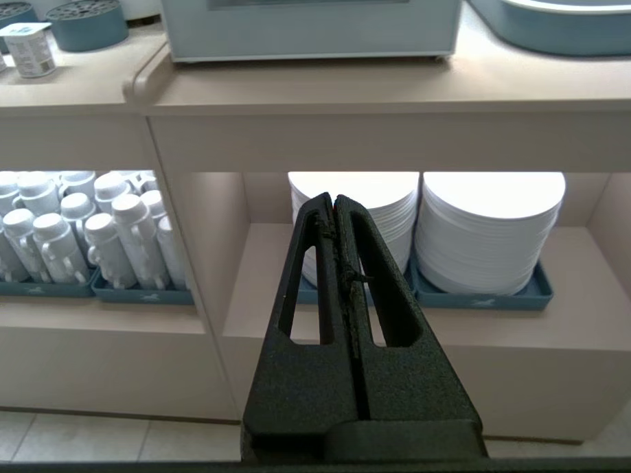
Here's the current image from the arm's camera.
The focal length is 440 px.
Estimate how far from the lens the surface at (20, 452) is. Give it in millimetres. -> 1093 mm.
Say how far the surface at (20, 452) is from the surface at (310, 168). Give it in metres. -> 1.095 m.
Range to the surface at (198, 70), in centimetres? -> 60.6 cm.
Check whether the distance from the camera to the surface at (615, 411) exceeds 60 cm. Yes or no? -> Yes.
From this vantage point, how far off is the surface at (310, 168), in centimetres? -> 59.0 cm.
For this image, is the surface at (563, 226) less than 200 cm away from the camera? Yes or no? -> Yes.
